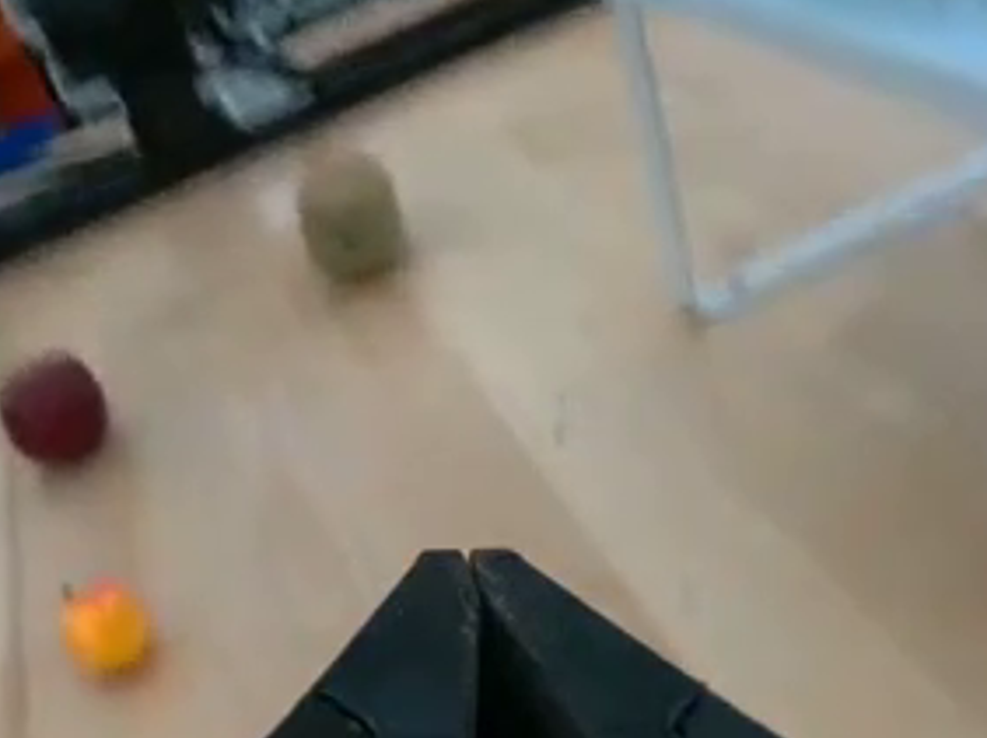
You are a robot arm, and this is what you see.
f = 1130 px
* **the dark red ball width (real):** 43 millimeters
